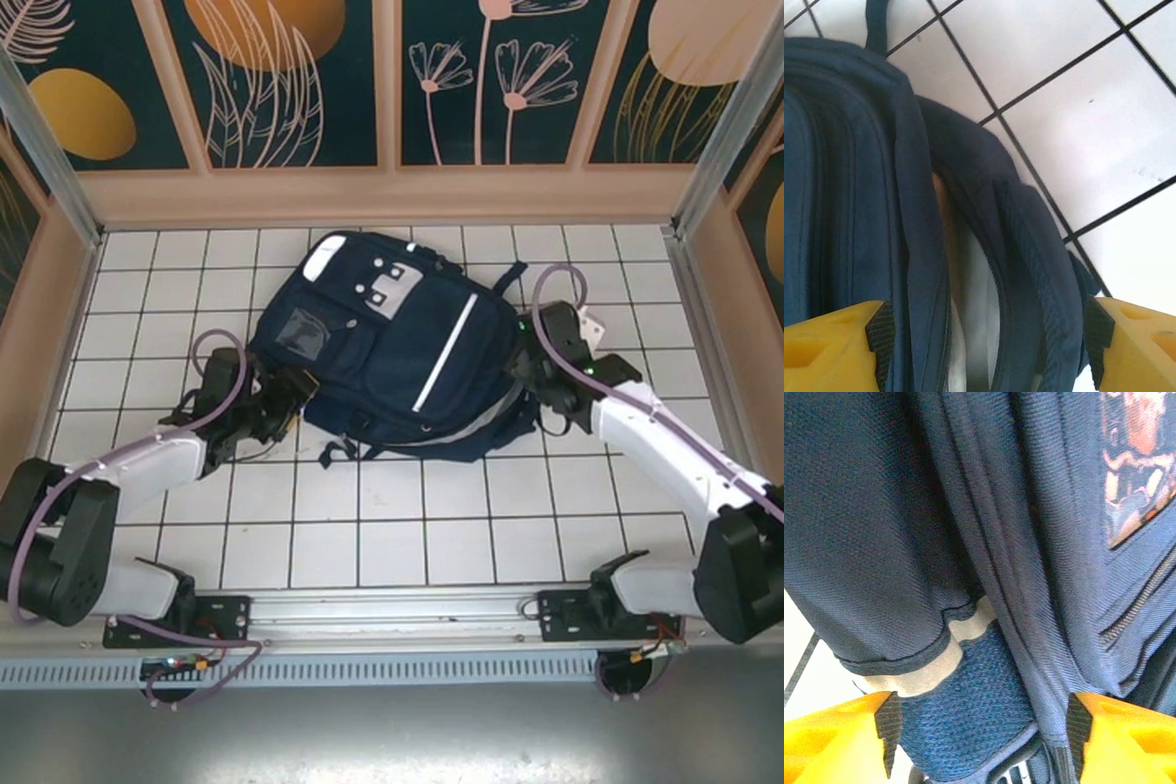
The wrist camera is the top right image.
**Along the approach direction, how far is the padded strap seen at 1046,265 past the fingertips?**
56mm

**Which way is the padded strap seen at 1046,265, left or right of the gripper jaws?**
right

